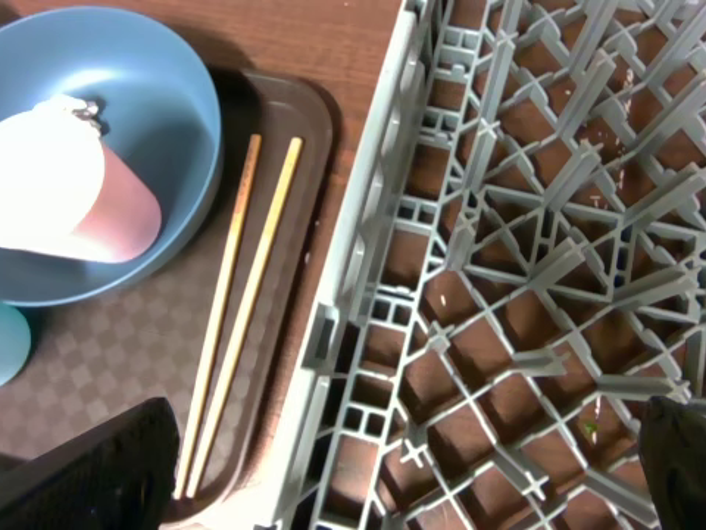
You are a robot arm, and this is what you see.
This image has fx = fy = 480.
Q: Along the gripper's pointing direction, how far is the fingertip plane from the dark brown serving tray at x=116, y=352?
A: 18.5 centimetres.
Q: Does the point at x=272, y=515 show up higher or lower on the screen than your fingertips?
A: Lower.
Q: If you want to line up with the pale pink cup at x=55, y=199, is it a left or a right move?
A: Left.
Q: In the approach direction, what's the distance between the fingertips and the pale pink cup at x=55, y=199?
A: 15.9 centimetres.
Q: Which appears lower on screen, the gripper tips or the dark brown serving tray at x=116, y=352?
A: The gripper tips.
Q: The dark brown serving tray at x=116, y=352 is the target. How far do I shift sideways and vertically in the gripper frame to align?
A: Left 18.6 centimetres and down 11.1 centimetres.
